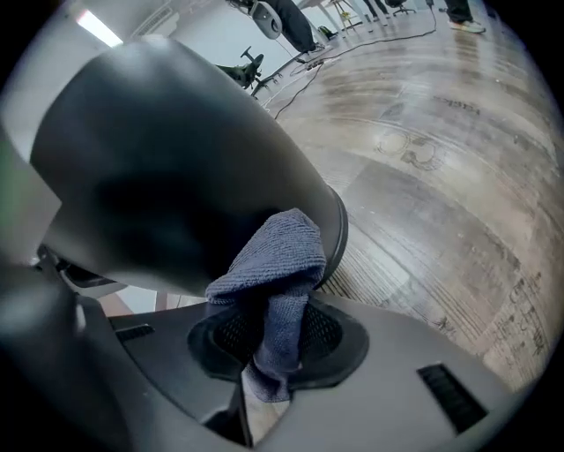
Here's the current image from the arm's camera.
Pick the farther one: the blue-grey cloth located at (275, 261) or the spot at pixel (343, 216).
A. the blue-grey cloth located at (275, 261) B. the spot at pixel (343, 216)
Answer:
B. the spot at pixel (343, 216)
